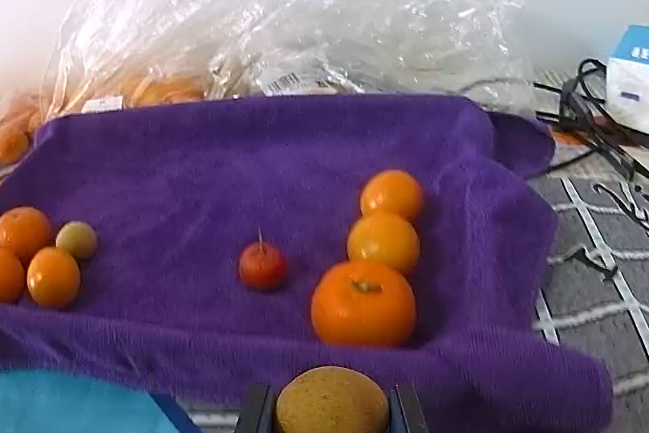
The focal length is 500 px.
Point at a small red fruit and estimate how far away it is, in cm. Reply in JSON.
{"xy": [262, 267], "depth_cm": 23.2}
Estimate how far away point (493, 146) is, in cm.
26.9
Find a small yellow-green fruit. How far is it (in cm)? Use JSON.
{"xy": [75, 238], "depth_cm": 26.3}
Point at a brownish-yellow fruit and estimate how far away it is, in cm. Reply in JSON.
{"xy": [332, 422], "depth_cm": 10.4}
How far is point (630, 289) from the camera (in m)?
0.21
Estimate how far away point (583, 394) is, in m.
0.14
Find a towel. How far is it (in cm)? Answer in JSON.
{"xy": [202, 177], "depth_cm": 32.3}
